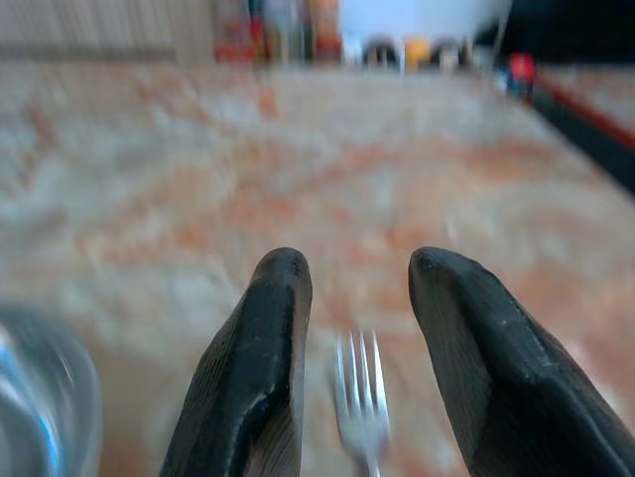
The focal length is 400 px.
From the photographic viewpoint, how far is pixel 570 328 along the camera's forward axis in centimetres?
22.3

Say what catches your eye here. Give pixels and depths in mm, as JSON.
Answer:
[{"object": "fork", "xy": [362, 401], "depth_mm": 182}]

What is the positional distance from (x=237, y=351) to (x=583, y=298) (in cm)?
25.2

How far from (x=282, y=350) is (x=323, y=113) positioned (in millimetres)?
488

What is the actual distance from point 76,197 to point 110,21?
2.403 ft

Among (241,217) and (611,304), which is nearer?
(611,304)

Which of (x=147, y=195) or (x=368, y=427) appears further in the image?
(x=147, y=195)

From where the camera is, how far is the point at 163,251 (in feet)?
0.898

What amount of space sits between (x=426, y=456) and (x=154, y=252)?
0.676 feet

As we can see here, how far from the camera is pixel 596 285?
0.827ft

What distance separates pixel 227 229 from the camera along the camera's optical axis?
0.973 ft

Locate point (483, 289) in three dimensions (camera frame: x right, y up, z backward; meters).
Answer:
(0.030, -0.010, -0.072)

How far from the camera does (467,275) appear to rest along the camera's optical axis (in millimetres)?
77

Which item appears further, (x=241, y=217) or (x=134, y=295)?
(x=241, y=217)

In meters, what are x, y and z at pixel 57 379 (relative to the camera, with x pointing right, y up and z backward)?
(-0.101, -0.056, -0.155)

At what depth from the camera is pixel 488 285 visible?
7.3 centimetres

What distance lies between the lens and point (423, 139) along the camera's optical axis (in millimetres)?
448

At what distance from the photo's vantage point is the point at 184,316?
22.5cm
